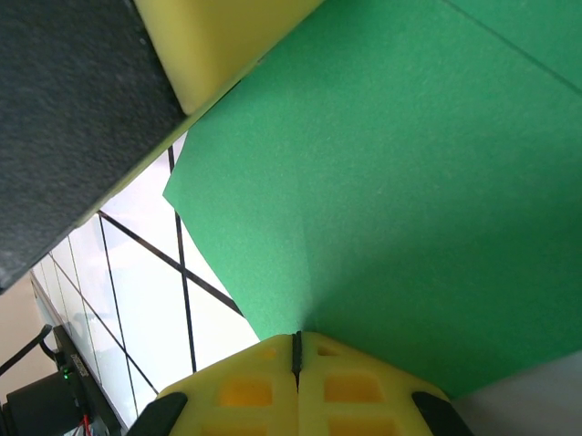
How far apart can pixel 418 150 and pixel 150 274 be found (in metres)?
0.144

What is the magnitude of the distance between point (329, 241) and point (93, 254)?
0.215 metres

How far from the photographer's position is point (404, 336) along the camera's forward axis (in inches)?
2.80

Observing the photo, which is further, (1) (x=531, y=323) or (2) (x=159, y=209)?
(2) (x=159, y=209)

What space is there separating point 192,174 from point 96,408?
33.3cm

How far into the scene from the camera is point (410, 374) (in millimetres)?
71

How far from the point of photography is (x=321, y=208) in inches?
3.14

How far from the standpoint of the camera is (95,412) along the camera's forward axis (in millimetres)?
347

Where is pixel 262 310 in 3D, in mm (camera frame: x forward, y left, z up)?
(106, 8, -27)

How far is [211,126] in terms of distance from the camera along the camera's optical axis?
10.3 cm

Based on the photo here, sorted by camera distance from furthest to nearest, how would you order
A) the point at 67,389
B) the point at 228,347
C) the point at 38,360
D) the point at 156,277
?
the point at 38,360 > the point at 67,389 > the point at 156,277 > the point at 228,347

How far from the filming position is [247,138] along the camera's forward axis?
0.304 ft

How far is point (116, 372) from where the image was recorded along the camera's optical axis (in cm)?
28.1

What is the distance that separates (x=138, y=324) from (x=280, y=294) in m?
0.141

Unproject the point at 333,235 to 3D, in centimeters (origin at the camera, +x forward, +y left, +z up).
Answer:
(7.9, -0.9, -0.4)

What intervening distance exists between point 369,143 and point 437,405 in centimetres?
4.6

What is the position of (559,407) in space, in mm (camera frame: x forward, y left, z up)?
(54, -41, -29)

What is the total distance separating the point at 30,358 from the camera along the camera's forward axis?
638 millimetres

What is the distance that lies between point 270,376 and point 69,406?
0.400m

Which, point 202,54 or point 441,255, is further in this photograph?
point 441,255

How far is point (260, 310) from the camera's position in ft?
0.349

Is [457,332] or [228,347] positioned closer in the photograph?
[457,332]

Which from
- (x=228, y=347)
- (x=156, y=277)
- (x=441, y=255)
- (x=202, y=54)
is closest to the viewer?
(x=202, y=54)
